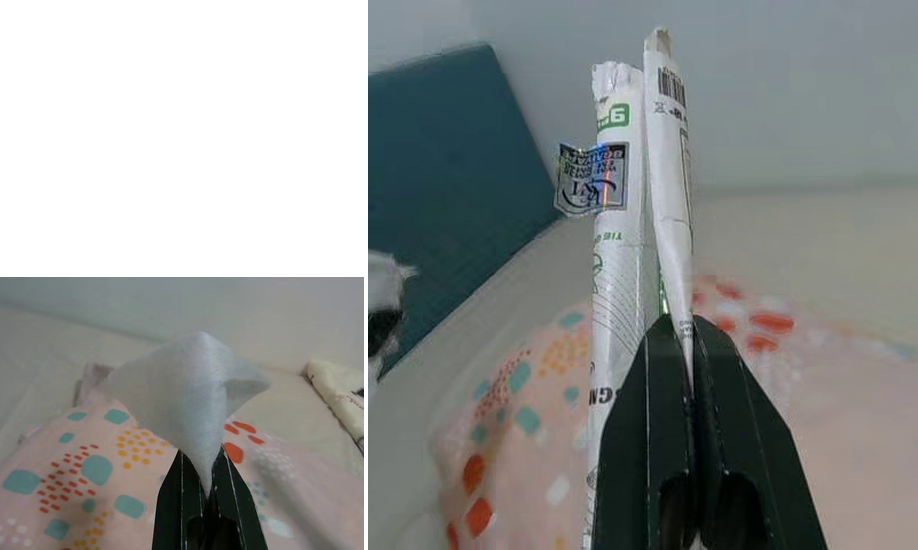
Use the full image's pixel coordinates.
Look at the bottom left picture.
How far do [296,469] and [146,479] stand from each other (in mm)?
201

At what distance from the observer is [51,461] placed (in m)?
0.257

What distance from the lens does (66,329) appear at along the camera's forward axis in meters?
0.797

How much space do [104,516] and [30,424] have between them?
0.320 meters

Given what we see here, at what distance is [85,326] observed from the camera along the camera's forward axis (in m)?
0.824

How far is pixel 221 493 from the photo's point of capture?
0.232 feet

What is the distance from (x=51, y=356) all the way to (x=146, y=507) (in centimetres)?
57.8

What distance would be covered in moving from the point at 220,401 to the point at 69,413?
29.1 cm

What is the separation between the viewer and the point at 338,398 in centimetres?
81.1

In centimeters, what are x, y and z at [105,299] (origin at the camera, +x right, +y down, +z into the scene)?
(-25.5, -38.1, 80.5)

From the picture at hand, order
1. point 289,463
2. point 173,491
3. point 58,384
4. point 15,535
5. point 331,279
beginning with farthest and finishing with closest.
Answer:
1. point 331,279
2. point 58,384
3. point 289,463
4. point 15,535
5. point 173,491

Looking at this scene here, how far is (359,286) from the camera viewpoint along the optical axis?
0.790 m

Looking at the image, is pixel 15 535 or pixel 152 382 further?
pixel 15 535

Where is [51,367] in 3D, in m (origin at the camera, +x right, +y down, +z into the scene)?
(-0.324, -0.114, 0.598)

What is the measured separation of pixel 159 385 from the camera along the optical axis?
3.37 inches

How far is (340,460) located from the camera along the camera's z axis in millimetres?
624

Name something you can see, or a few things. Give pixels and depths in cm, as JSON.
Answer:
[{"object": "crumpled white tissue", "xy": [191, 397], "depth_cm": 7.8}]

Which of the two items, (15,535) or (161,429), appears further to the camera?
(15,535)
